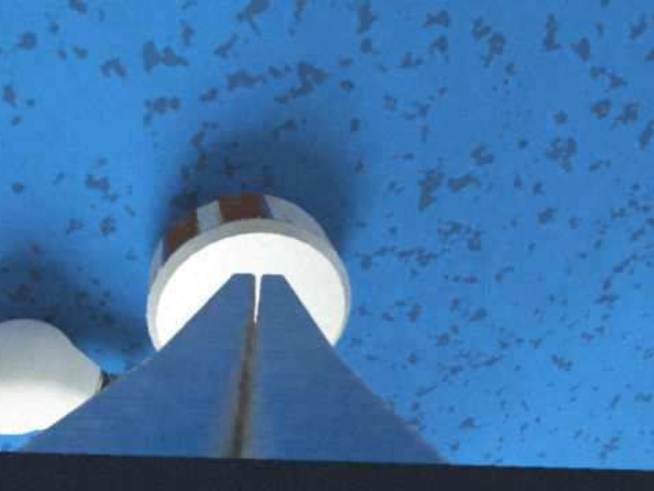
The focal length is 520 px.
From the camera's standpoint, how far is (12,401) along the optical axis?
7.39 inches

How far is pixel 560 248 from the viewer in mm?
285

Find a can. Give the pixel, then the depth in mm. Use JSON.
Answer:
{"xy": [244, 247], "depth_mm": 196}

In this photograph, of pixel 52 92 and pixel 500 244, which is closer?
pixel 52 92

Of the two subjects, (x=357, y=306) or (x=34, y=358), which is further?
(x=357, y=306)

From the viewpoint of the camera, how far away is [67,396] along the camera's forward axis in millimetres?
203

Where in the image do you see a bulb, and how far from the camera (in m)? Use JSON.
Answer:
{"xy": [25, 377], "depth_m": 0.190}

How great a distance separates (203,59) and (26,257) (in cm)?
11.0

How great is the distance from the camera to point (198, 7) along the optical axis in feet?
0.609

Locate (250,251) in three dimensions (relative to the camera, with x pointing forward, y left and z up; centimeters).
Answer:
(19.7, 2.9, -0.2)

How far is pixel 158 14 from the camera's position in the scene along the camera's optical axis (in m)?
0.183

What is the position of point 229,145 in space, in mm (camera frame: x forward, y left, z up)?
(212, 40, 41)

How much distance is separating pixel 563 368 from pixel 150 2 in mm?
301

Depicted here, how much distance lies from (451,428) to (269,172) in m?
0.207

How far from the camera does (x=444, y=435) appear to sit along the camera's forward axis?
0.332m

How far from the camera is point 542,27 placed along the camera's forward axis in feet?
0.740

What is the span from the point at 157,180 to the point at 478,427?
0.822 ft

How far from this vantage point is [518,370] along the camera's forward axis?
32.1cm
